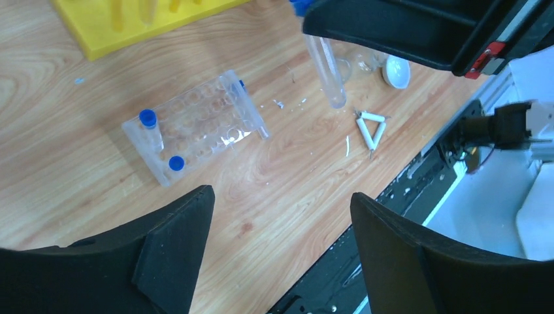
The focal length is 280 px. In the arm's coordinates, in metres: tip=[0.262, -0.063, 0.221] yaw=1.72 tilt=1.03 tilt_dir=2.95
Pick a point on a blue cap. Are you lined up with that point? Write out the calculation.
Blue cap: at (176, 160)
Spot straight below the gripper: (195, 185)
Error right in the image ≈ -0.036 m
Error up in the image ≈ 0.024 m
Image right, in the arm's axes = (cos(yaw), sin(yaw)) = (cos(1.72), sin(1.72)) = (-0.149, 0.989)
Image up, in the arm's axes = (-sin(yaw), cos(yaw)) = (-0.989, -0.149)
Move = error right × image right + error up × image up = -0.036 × (-0.149, 0.989) + 0.024 × (-0.989, -0.149) = (-0.018, -0.039) m
New position = tip + move = (0.262, -0.063) + (-0.018, -0.039) = (0.244, -0.102) m
Distance to move = √((-0.018)² + (-0.039)²) = 0.043 m
Lined up (within 0.02 m)? 0.043 ≥ 0.02, so no
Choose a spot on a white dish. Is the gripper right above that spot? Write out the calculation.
White dish: at (395, 70)
Spot straight below the gripper: (195, 185)
Error right in the image ≈ 0.335 m
Error up in the image ≈ 0.203 m
Image right, in the arm's axes = (cos(yaw), sin(yaw)) = (cos(1.72), sin(1.72)) = (-0.149, 0.989)
Image up, in the arm's axes = (-sin(yaw), cos(yaw)) = (-0.989, -0.149)
Move = error right × image right + error up × image up = 0.335 × (-0.149, 0.989) + 0.203 × (-0.989, -0.149) = (-0.251, 0.301) m
New position = tip + move = (0.262, -0.063) + (-0.251, 0.301) = (0.011, 0.238) m
Distance to move = √((-0.251)² + 0.301²) = 0.392 m
Lined up (within 0.02 m)? 0.392 ≥ 0.02, so no
